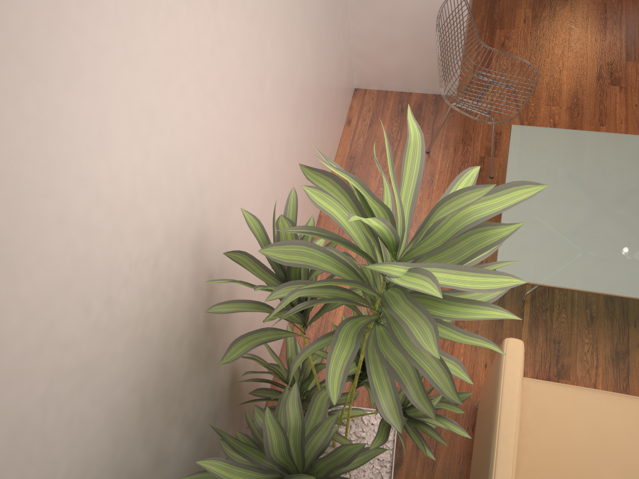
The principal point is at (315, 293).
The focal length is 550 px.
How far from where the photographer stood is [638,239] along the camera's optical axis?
98.2 inches

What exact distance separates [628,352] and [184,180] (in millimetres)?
2400

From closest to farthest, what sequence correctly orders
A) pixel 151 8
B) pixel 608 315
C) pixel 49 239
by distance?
pixel 49 239
pixel 151 8
pixel 608 315

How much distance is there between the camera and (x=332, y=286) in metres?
1.40

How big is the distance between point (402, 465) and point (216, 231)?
1.52 meters

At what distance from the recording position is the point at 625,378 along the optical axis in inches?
109

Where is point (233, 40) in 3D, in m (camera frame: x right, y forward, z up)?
(-0.28, 1.87, 0.85)

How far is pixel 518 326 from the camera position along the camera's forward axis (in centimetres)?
296

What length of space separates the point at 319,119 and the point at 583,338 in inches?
73.2

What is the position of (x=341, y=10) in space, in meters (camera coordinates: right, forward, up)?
(0.15, 3.21, 1.65)

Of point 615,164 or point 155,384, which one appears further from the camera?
point 615,164

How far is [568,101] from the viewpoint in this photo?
3638mm

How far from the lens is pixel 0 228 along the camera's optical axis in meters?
1.02

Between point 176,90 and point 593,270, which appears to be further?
point 593,270

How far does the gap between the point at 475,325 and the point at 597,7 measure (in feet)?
9.03

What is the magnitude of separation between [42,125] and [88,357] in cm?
55

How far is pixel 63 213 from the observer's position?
118cm

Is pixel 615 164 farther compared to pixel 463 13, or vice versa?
pixel 463 13

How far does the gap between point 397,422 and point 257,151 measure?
1333mm

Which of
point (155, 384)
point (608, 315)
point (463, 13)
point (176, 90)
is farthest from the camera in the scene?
point (463, 13)

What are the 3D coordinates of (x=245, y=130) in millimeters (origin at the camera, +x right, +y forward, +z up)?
(-264, 2086, 617)

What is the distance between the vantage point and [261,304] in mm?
1870

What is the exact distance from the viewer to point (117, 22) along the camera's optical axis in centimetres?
125
